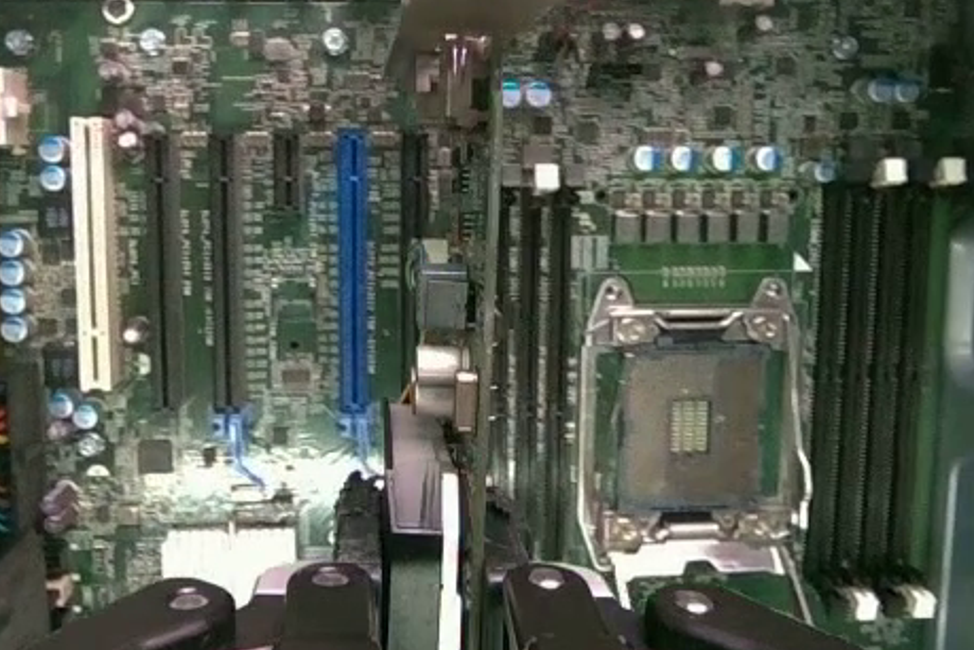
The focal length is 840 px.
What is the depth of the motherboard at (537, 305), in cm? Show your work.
Actual size ≈ 31.1 cm
Endpoints: (1, 305), (934, 305)
Apparent size = 934 - 1 = 933 px
Distance from the camera = focal length · actual size / apparent size = 840 · 31.1 / 933 = 28.0 cm
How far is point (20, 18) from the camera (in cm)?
26.2
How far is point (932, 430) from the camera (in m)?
0.29
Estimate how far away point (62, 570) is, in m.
0.28
